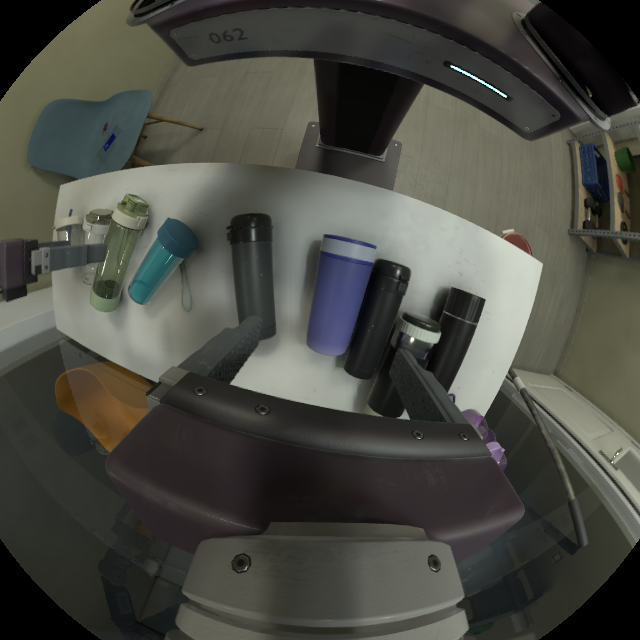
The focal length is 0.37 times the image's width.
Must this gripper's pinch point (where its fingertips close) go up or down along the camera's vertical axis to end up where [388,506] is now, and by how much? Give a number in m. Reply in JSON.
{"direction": "down", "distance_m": 0.020}

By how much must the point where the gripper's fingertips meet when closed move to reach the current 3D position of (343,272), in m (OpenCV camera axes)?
(0.025, -0.085, 0.121)

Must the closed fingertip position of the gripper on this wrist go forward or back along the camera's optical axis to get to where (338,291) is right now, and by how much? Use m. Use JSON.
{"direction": "forward", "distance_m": 0.131}

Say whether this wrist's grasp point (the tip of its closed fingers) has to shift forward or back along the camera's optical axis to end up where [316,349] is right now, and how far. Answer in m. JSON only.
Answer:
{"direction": "forward", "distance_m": 0.169}

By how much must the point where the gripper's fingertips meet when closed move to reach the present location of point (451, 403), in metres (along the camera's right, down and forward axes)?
(0.066, 0.024, -0.076)

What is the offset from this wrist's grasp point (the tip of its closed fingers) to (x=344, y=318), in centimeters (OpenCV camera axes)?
(2.8, -2.4, 14.7)

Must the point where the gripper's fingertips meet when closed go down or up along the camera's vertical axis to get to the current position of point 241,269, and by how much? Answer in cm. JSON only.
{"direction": "up", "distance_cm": 9.5}

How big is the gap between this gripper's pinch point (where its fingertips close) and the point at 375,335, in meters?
0.183

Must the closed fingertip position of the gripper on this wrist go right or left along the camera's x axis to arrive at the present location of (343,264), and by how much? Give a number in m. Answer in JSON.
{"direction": "right", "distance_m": 0.024}

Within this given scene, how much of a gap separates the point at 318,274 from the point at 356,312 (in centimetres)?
7.9

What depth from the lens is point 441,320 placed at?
0.369m

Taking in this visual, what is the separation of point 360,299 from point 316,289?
65 millimetres

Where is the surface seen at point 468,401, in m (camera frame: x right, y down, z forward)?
(0.350, 0.192, 0.450)

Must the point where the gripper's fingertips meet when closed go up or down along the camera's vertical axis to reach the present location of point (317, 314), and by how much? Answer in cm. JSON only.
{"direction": "up", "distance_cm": 2.9}

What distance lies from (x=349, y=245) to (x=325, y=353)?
0.162 m

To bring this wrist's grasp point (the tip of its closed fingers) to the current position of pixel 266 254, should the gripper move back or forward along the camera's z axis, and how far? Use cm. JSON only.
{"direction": "forward", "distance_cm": 14.6}

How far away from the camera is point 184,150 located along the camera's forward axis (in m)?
0.936

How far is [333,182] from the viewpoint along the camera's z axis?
341mm

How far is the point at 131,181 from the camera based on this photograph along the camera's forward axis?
0.334 m

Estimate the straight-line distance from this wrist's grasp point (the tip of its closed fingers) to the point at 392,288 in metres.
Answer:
0.184
